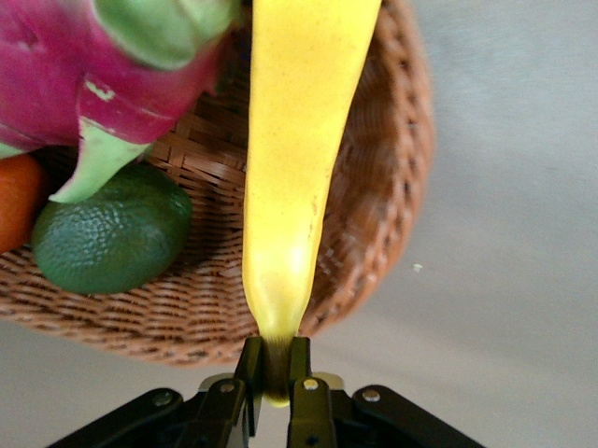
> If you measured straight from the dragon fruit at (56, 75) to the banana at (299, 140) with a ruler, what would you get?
7.6 cm
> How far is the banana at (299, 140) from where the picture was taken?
13.1 cm
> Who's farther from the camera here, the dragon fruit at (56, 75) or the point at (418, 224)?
the point at (418, 224)
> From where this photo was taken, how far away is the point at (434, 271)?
25.9 cm
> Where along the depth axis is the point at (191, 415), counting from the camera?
10.9 cm
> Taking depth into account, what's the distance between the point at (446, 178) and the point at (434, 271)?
6.8 cm
